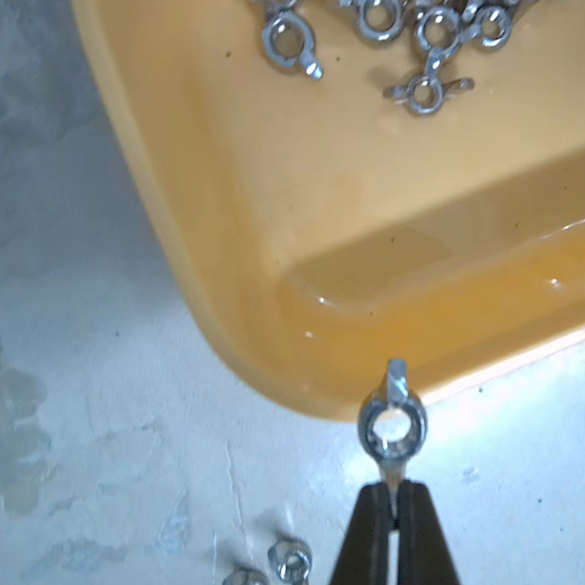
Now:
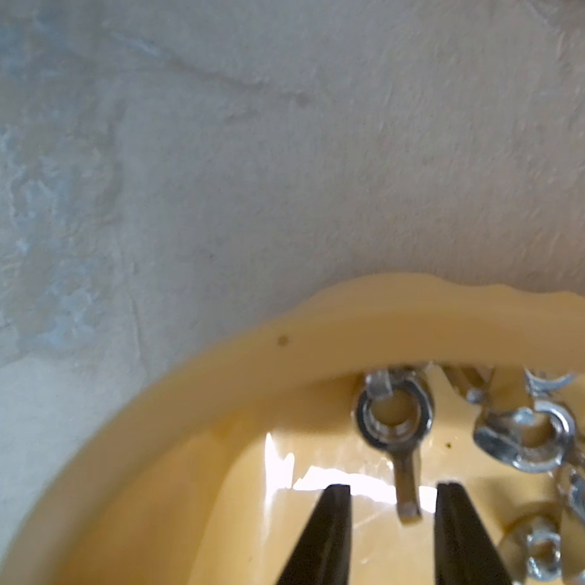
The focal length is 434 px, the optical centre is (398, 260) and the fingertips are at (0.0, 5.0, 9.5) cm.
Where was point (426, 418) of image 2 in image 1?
[310, 35]
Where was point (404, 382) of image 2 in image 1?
[287, 20]
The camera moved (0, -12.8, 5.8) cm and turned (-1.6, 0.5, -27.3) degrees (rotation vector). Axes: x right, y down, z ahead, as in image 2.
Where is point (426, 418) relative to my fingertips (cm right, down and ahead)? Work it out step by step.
Same point in image 1: (310, 35)
Lens distortion: small
With the camera's turn undone = (310, 35) rotated by (1.6, -0.5, 27.3) degrees = (423, 3)
Disparity in y = 3 - 418 = -415 px
Pixels from centre = 3 - 260 = -257 px
Depth = (focal length · move down - pixels from centre · move ahead) / disparity = (434 · (-12.8) - (-257) · 5.8) / (-415) = (-5555.2 - (-1490.6)) / (-415) = -4064.6 / (-415) = 9.8 cm
Right of the camera ≈ 0.6 cm
Down from the camera ≈ 3.4 cm
From the fingertips = (right, down, depth) - fingertips = (0.6, 3.4, 9.8) - (0.0, 5.0, 9.5) = (0.6, -1.6, 0.3) cm
Between the fingers? maybe
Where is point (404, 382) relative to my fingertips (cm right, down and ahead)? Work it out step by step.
Same point in image 1: (287, 20)
Lens distortion: small
With the camera's turn undone = (287, 20) rotated by (1.6, -0.5, 27.3) degrees = (409, -22)
Disparity in y = -22 - 382 = -404 px
Pixels from centre = -22 - 260 = -282 px
Depth = (focal length · move down - pixels from centre · move ahead) / disparity = (434 · (-12.8) - (-282) · 5.8) / (-404) = (-5555.2 - (-1635.6)) / (-404) = -3919.6 / (-404) = 9.7 cm
Right of the camera = (x - centre x) · depth / focal length = (404 - 398) · 9.7 / 434 = 0.1 cm
Down from the camera = (y - centre y) · depth / focal length = (382 - 260) · 9.7 / 434 = 2.7 cm
From the fingertips = (right, down, depth) - fingertips = (0.1, 2.7, 9.7) - (0.0, 5.0, 9.5) = (0.1, -2.3, 0.2) cm
Between the fingers? no
